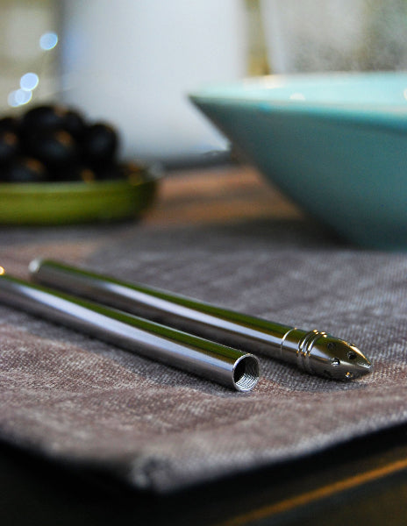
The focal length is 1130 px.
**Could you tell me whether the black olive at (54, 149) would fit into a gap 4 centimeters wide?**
Yes.

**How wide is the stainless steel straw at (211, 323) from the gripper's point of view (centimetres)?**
0.9

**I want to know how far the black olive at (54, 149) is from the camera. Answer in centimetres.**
50.6

